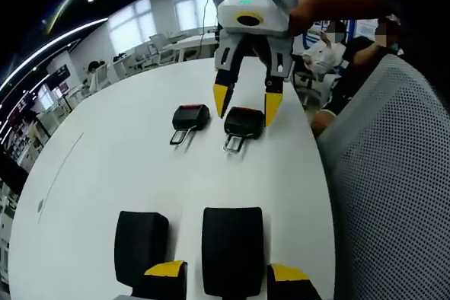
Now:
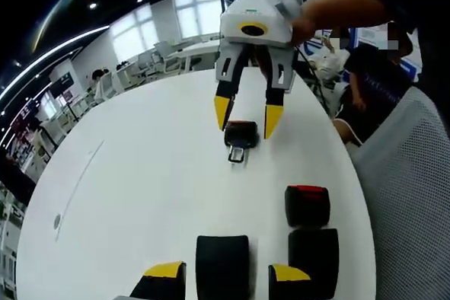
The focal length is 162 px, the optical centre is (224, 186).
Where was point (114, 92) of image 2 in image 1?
[109, 83]
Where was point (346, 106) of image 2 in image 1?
[336, 97]
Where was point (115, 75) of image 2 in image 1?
[111, 66]
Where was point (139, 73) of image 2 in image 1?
[136, 65]
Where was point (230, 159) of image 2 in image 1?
moved
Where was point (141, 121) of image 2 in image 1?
[116, 109]
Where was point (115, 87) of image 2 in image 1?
[110, 78]
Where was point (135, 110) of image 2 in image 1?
[115, 99]
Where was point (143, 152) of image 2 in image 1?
[110, 137]
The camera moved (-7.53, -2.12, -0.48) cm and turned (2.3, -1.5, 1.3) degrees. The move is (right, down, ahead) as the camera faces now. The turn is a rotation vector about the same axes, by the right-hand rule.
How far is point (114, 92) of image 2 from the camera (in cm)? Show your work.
Same point in image 1: (109, 83)
Lens distortion: too large to triangulate
Depth by eye ≈ 217.8 cm
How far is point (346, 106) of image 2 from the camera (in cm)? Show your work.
Same point in image 1: (336, 97)
Lens distortion: too large to triangulate
Depth by eye ≈ 61.6 cm
